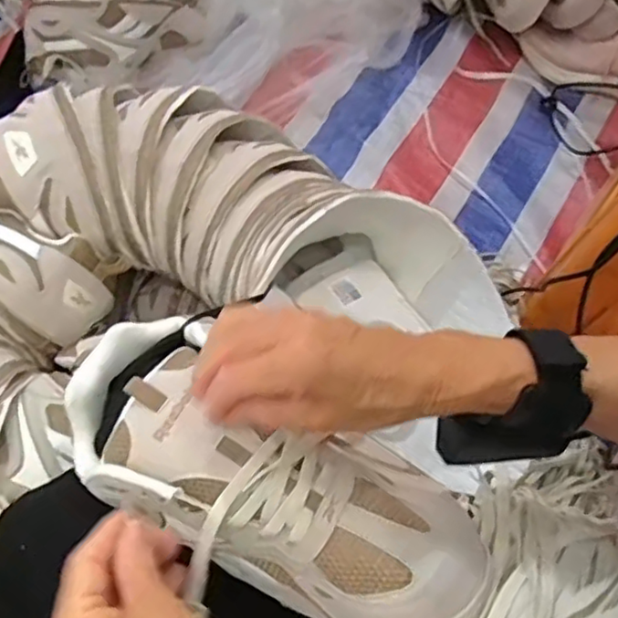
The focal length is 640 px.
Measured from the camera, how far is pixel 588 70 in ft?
3.004

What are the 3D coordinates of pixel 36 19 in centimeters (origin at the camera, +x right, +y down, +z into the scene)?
(-35.5, -37.6, 82.5)

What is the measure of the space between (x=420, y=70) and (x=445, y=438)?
75.3cm

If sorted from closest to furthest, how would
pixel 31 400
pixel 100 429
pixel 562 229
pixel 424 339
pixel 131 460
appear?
1. pixel 424 339
2. pixel 131 460
3. pixel 100 429
4. pixel 31 400
5. pixel 562 229

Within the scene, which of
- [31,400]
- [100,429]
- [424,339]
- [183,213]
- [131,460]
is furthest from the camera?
[183,213]

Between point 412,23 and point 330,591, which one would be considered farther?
point 412,23

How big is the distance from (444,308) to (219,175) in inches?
8.88

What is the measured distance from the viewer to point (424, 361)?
317mm

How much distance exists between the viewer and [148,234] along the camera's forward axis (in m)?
0.552

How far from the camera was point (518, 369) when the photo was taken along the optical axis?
12.41 inches

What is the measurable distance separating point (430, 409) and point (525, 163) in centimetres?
66.2

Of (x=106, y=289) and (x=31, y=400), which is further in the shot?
(x=106, y=289)

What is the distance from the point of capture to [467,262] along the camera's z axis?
529mm

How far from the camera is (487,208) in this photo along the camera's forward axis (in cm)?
86.4

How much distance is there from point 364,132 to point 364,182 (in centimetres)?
6.8

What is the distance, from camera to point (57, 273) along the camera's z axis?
1.696 feet

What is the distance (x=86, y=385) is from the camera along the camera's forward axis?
15.94 inches

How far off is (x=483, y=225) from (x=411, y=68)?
0.916 feet

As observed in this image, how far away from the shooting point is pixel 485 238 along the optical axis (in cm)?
84.5

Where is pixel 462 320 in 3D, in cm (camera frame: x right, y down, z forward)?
(13.0, 1.0, 54.2)

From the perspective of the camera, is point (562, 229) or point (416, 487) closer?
point (416, 487)

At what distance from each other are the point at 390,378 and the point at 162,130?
1.118 ft

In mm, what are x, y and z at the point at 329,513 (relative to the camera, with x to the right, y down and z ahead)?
(11, 116, 359)
